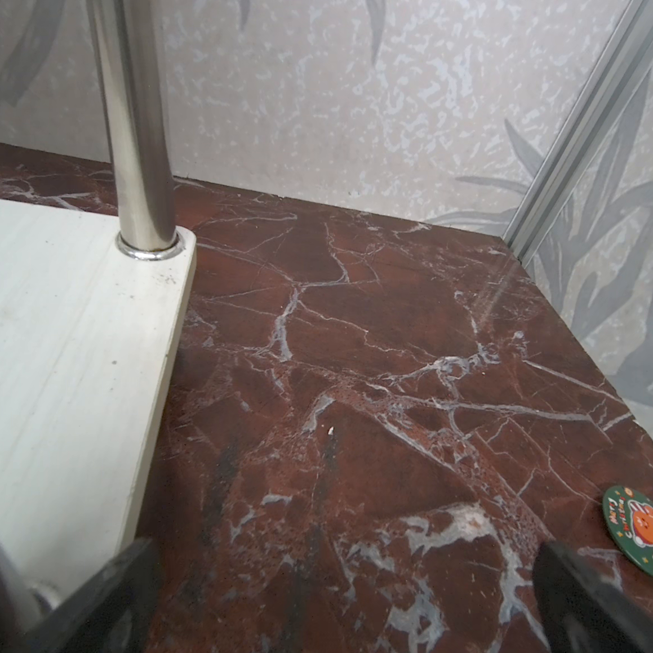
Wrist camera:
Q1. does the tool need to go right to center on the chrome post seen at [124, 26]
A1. No

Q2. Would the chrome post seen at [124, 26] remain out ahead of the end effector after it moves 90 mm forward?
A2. Yes

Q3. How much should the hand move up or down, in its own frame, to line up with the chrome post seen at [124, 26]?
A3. 123 mm up

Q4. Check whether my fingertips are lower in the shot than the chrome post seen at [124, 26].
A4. Yes

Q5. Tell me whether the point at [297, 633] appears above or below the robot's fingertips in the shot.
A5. Below

